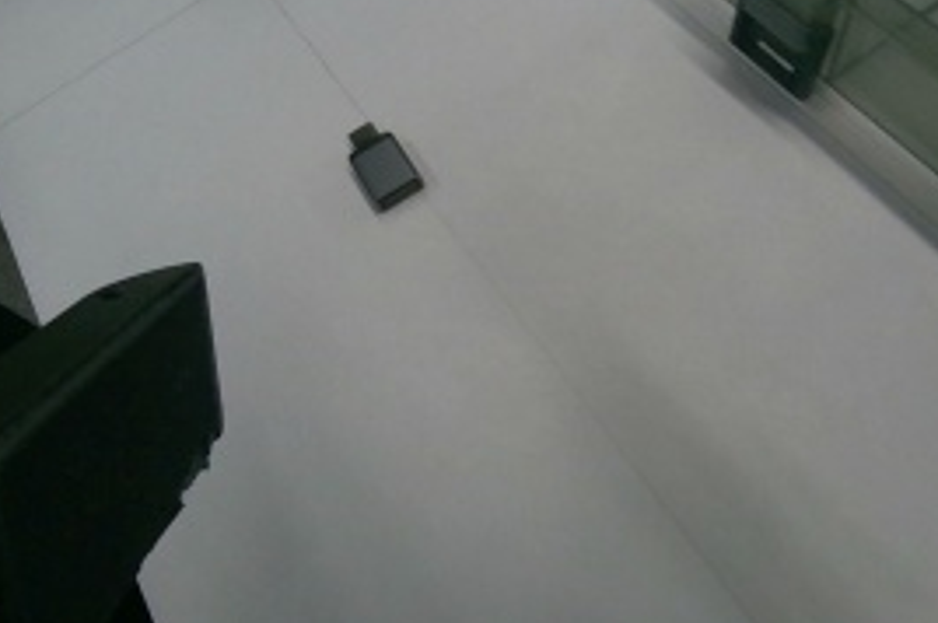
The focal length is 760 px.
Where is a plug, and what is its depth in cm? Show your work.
Position in the image: (383, 166)
Edges: (354, 179), (402, 150)
Size in pixels = √((402 - 354)² + (179 - 150)²) = 56 px
Actual size ≈ 1.5 cm
Depth = focal length × actual size / size in pixels = 760 × 1.5 / 56 = 20.4 cm
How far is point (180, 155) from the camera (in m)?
0.229
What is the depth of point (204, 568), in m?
0.176
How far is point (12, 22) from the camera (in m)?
0.267
